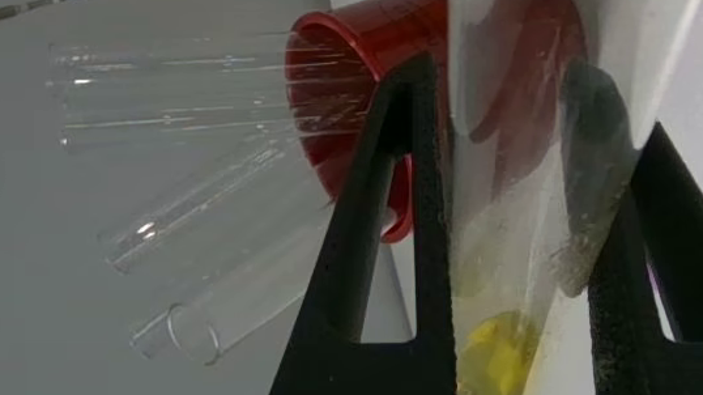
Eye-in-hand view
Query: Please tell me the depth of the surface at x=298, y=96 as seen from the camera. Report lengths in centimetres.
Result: 31.0 cm
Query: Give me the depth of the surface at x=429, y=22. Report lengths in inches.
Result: 10.5 in
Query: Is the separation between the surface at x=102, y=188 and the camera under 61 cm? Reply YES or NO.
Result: YES
